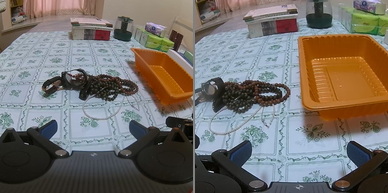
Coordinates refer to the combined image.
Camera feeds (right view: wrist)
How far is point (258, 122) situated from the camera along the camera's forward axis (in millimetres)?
255

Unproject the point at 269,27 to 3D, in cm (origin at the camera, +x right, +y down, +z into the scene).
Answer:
(-9.9, -30.3, 58.3)

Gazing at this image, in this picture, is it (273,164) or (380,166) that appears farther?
(273,164)

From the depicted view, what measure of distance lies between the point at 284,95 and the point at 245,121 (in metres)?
0.096

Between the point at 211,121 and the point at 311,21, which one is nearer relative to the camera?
the point at 211,121

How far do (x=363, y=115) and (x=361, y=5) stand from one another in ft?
1.916

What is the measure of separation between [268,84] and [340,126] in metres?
0.180

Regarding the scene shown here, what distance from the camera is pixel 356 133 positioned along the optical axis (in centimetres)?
21.0

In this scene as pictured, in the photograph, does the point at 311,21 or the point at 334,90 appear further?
the point at 311,21

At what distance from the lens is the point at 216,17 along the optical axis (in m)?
1.635

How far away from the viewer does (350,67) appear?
0.341 m

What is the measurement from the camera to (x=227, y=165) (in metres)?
0.068

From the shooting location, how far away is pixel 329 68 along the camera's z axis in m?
0.344

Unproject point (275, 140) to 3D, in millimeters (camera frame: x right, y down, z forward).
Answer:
(-26, 69, 223)

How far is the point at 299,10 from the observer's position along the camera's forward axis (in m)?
0.977

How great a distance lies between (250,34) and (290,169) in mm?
590

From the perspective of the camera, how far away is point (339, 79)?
1.018 feet

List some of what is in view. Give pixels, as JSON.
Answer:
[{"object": "orange tray", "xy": [364, 106]}, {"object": "fine chain", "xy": [262, 119]}]
